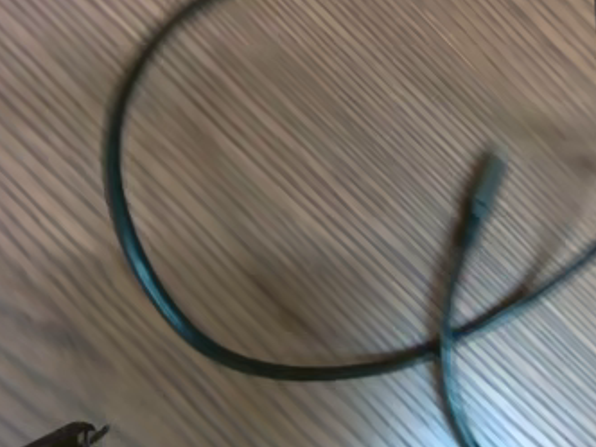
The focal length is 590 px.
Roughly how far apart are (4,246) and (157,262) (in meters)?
0.048

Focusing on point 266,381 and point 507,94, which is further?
point 507,94

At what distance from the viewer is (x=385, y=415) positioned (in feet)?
0.664

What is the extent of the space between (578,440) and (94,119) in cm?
21.1

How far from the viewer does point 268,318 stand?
0.207 metres

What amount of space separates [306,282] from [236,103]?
70mm

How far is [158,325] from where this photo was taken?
205 mm

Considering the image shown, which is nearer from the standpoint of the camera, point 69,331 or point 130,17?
point 69,331

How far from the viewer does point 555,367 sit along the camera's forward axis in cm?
20.8

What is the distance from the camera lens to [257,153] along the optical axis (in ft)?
0.713

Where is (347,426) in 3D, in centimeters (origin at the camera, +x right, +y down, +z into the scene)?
(1.7, 7.1, 20.1)

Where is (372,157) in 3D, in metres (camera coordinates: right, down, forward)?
(0.028, -0.025, 0.219)

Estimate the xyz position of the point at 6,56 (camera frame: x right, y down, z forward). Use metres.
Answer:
(-0.097, -0.056, 0.219)

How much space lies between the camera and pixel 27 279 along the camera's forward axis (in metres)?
0.206

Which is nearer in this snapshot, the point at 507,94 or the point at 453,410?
the point at 453,410

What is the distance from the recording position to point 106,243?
20.9 centimetres

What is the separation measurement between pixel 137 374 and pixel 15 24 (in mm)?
127

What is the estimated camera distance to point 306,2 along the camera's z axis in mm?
229

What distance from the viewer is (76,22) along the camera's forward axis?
0.222 m

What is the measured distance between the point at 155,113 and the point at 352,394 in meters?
0.121

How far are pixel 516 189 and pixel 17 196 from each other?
0.581ft
